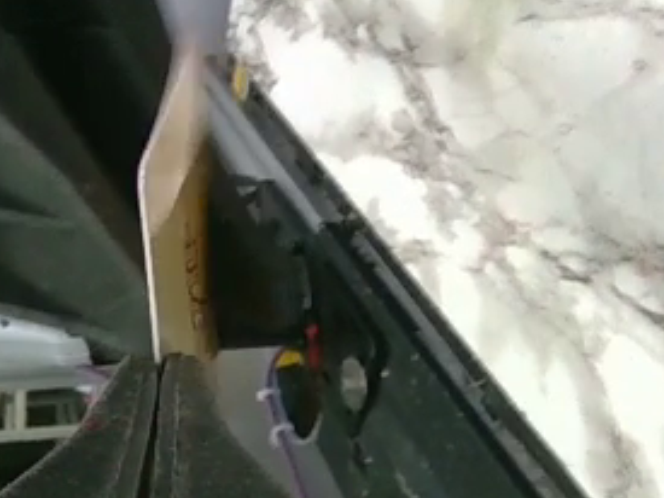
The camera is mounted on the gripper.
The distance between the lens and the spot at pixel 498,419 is forty-three centimetres.
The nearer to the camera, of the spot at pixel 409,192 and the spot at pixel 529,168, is the spot at pixel 529,168.
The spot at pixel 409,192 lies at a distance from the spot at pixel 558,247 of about twelve centimetres.
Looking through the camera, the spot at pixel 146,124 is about nineteen centimetres away.
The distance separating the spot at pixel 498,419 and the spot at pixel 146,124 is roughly twenty-eight centimetres.
